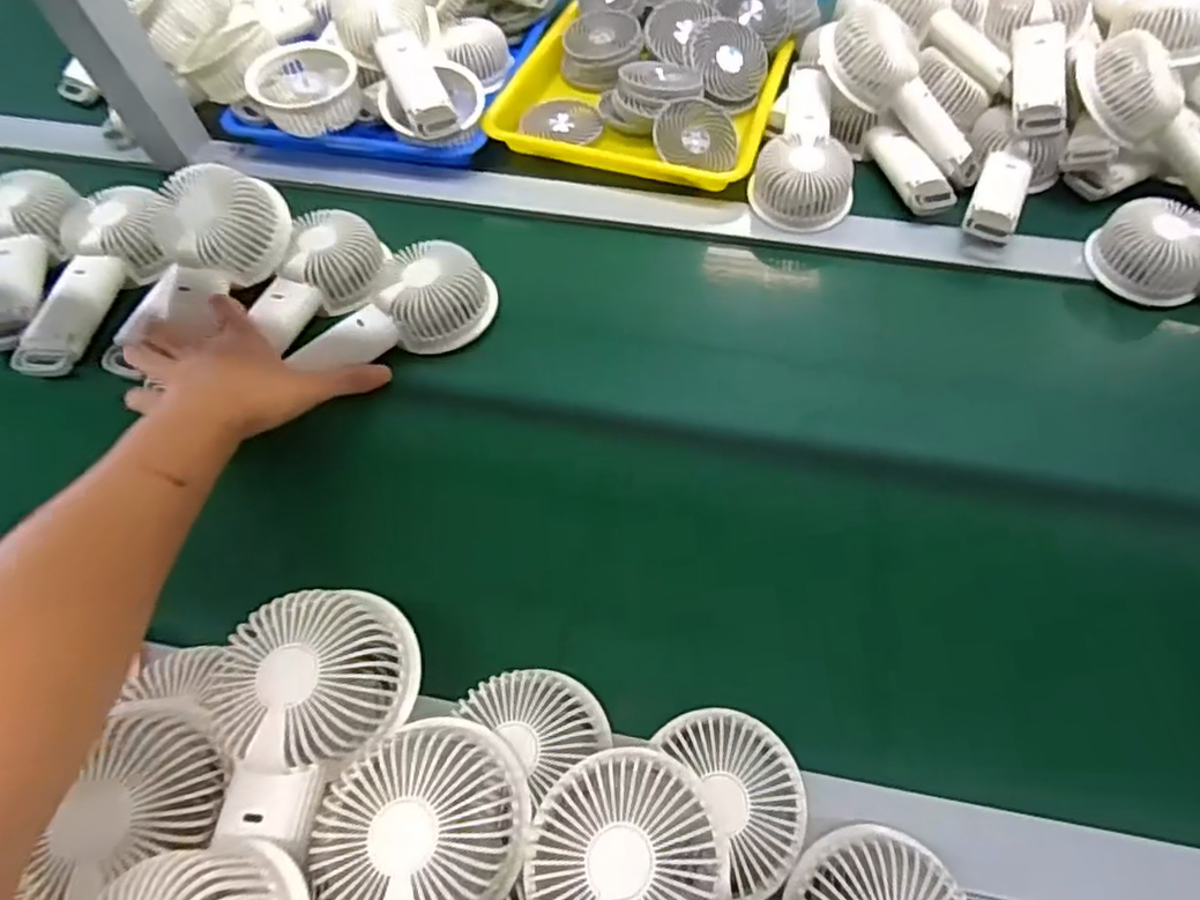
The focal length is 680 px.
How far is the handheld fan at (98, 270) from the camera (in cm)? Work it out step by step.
Edges: (131, 185), (57, 378)
Physical size ≈ 16.3 cm
Size in the image = √((131 - 57)² + (378 - 185)²) = 207 px
Distance from the camera = focal length · physical size / size in the image = 680 · 16.3 / 207 = 53.5 cm
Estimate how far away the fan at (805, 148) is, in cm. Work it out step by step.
Edges: (824, 72), (766, 223)
Physical size ≈ 14.3 cm
Size in the image = √((824 - 766)² + (223 - 72)²) = 162 px
Distance from the camera = focal length · physical size / size in the image = 680 · 14.3 / 162 = 60.0 cm
